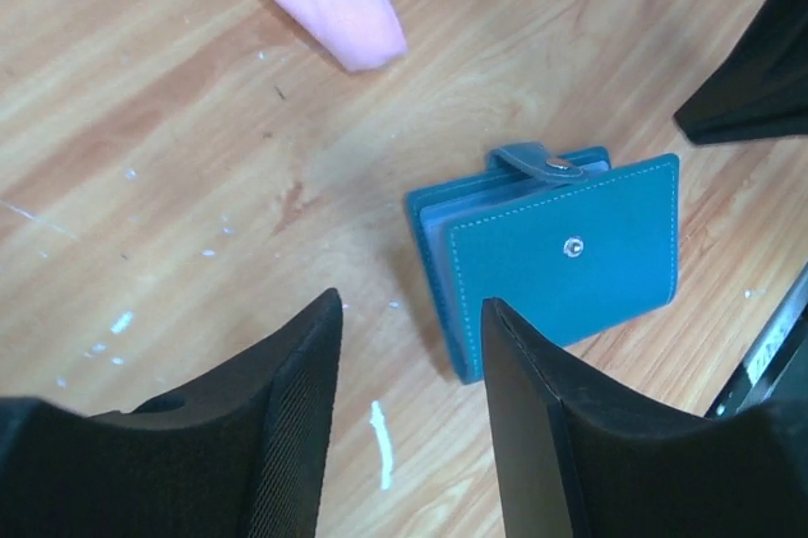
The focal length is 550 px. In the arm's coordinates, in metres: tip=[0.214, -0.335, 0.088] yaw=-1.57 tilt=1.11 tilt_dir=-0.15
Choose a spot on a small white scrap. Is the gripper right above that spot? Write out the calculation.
Small white scrap: pixel (377, 420)
Going straight down, the gripper lands at: (361, 321)
Error right in the picture ~ 0.009 m
Error up in the picture ~ -0.039 m
Picture right, in the arm's axes = (cos(yaw), sin(yaw)) = (cos(-1.57), sin(-1.57)) = (0.001, -1.000)
Picture up, in the arm's axes = (-sin(yaw), cos(yaw)) = (1.000, 0.001)
Move = error right * picture right + error up * picture up = 0.009 * (0.001, -1.000) + (-0.039) * (1.000, 0.001) = (-0.039, -0.009) m
Target = tip + move = (0.214, -0.335) + (-0.039, -0.009) = (0.175, -0.344) m
Distance to move = sqrt((-0.039)**2 + (-0.009)**2) = 0.040 m
Lined up (within 0.02 m)? 0.040 >= 0.02, so no
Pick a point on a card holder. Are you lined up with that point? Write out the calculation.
Card holder: pixel (546, 232)
Going straight down, the gripper lands at: (361, 321)
Error right in the picture ~ 0.062 m
Error up in the picture ~ 0.033 m
Picture right, in the arm's axes = (cos(yaw), sin(yaw)) = (cos(-1.57), sin(-1.57)) = (0.001, -1.000)
Picture up, in the arm's axes = (-sin(yaw), cos(yaw)) = (1.000, 0.001)
Move = error right * picture right + error up * picture up = 0.062 * (0.001, -1.000) + 0.033 * (1.000, 0.001) = (0.033, -0.062) m
Target = tip + move = (0.214, -0.335) + (0.033, -0.062) = (0.247, -0.397) m
Distance to move = sqrt(0.033**2 + (-0.062)**2) = 0.070 m
Lined up (within 0.02 m)? 0.070 >= 0.02, so no
